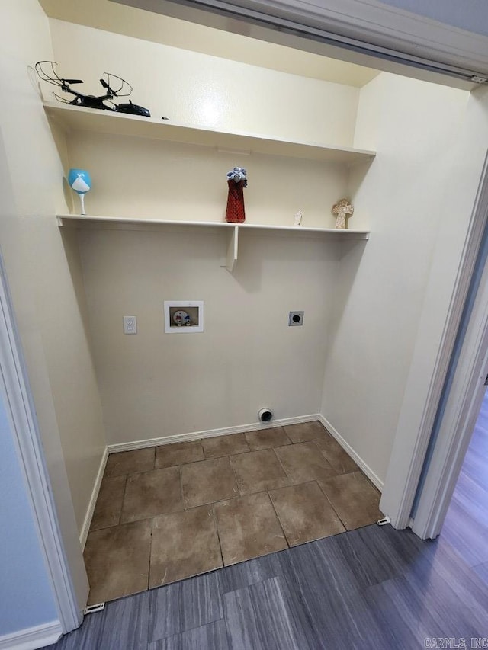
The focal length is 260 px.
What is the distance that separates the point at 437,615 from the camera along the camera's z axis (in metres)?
1.14

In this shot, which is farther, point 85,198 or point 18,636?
point 85,198

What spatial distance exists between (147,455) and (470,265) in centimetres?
226

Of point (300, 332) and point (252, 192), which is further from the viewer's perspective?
point (300, 332)

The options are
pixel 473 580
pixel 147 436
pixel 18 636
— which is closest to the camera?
pixel 18 636

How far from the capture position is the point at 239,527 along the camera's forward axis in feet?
4.84

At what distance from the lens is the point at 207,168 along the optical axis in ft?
5.38

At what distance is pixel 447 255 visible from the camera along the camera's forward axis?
1153mm

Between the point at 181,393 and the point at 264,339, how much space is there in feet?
2.49

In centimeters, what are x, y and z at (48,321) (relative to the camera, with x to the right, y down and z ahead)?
(-82, -1, 110)

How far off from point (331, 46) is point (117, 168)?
125cm

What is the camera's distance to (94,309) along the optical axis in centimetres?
169

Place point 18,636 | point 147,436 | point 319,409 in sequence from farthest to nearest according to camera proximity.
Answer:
point 319,409
point 147,436
point 18,636

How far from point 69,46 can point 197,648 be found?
2.77m

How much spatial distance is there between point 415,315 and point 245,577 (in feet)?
5.13

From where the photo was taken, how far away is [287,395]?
7.52 ft

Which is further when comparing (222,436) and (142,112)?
(222,436)

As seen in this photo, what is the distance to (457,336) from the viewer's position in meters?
1.21

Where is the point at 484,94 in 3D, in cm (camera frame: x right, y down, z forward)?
(91, -87, 99)

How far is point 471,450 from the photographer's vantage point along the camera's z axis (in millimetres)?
2115

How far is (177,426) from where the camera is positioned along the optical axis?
81.8 inches

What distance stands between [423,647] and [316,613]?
0.41 m

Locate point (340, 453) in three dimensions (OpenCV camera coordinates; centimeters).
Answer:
(75, 100, 204)
